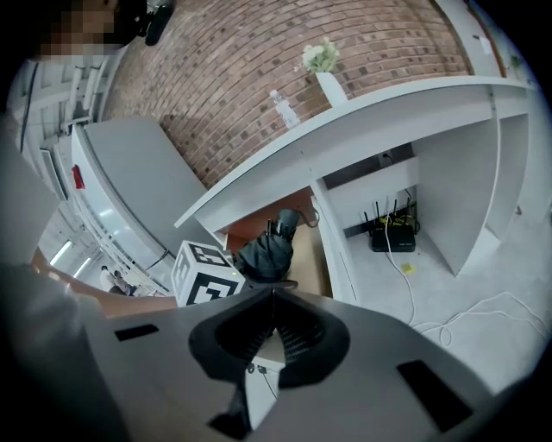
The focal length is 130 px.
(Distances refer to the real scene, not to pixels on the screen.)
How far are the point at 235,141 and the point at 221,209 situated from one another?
0.583 metres

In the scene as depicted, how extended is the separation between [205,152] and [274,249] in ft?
2.787

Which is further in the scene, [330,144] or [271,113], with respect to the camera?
[271,113]

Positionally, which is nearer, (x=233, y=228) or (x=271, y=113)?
(x=233, y=228)

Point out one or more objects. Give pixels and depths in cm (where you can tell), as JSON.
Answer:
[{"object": "white cable", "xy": [443, 325]}, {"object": "black router", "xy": [394, 236], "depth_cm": 60.2}]

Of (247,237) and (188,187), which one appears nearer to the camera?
(247,237)

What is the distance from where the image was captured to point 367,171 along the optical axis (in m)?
0.577

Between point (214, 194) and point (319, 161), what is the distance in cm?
18.0

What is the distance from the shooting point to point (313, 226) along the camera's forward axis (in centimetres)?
32.7

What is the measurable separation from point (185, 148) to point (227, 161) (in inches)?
13.53

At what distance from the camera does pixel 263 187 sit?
0.778ft

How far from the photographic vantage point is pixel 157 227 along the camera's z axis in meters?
0.472

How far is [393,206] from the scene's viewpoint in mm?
636

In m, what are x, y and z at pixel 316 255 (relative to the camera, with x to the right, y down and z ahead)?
(0.097, 0.079, 0.301)

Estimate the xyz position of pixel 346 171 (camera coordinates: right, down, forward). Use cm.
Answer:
(39.8, -28.6, 65.7)

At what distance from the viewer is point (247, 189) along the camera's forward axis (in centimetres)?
24.5

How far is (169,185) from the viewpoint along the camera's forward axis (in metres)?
0.581

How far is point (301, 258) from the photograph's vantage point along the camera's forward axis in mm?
322
